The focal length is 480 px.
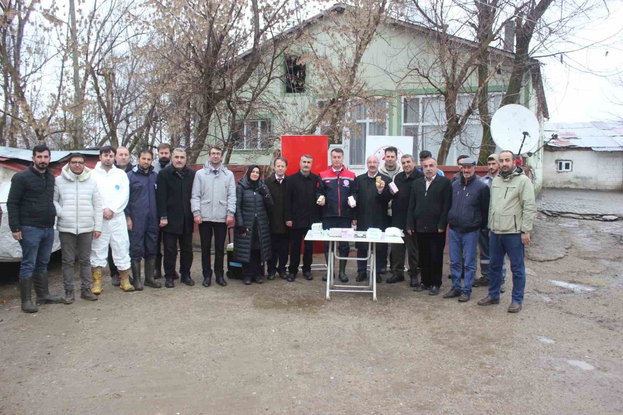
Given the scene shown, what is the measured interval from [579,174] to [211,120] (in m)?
20.9

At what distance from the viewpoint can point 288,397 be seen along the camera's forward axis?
356 centimetres

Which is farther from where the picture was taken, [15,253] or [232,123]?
[232,123]

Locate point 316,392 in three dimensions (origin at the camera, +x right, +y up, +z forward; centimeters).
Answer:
(4, -141, 365)

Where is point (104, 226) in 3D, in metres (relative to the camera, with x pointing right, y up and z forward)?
(-2.65, -0.25, 6.12)

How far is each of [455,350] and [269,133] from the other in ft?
25.4

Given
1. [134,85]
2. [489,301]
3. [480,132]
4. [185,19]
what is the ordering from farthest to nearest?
1. [134,85]
2. [480,132]
3. [185,19]
4. [489,301]

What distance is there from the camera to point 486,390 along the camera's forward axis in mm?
3678

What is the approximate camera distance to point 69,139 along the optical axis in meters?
15.1

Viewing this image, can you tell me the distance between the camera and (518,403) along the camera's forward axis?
347cm

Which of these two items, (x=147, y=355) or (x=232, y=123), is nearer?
(x=147, y=355)

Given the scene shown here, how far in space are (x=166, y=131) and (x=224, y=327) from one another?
770cm

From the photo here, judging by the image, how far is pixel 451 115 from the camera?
36.0 feet

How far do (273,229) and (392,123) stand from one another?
7856mm

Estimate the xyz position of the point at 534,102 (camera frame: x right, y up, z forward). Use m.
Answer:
(7.27, 3.42, 15.56)

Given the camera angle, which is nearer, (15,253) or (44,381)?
(44,381)

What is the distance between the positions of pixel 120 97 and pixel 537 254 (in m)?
13.4

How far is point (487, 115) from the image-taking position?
441 inches

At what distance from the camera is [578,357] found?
432 cm

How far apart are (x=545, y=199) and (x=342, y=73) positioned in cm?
1011

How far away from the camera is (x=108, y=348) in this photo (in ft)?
14.8

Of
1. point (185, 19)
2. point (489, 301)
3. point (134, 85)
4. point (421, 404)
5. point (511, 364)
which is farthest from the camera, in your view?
point (134, 85)

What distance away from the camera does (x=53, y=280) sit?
7.28m
